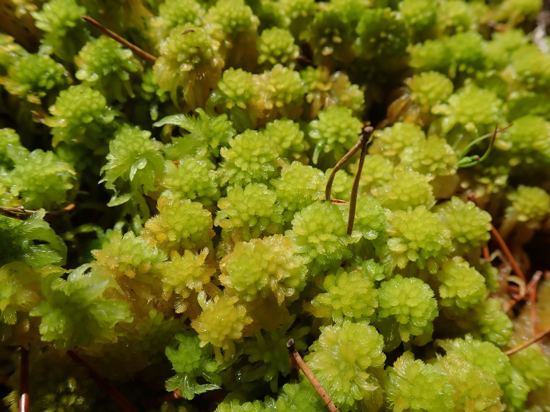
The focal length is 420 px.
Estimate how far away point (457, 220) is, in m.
0.096
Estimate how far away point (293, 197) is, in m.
0.088
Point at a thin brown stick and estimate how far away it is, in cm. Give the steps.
Position in the image: (357, 177)
Edges: (347, 233), (368, 126)
Span in pixels = √((368 - 347)² + (233 - 126)²) = 109 px
Actual span ≈ 2.0 cm
Distance = focal length · actual span / span in pixels = 420 · 2.0 / 109 = 7.7 cm
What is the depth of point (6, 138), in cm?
9.1
